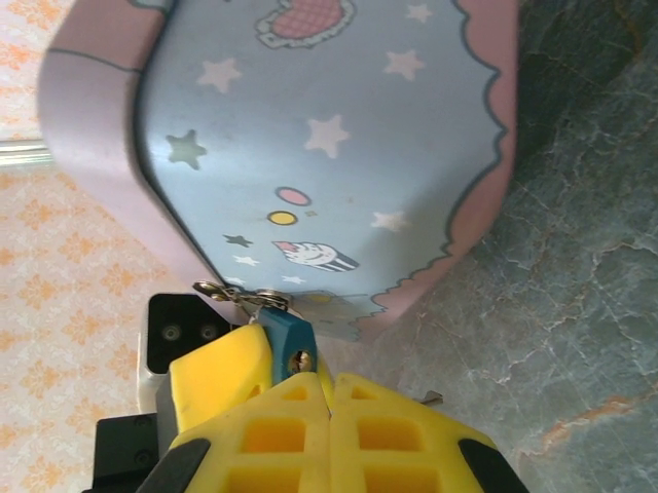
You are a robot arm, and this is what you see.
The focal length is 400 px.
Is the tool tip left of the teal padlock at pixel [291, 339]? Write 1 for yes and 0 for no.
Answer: 0
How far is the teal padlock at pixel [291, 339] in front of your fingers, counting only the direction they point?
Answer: About 2.1 centimeters.
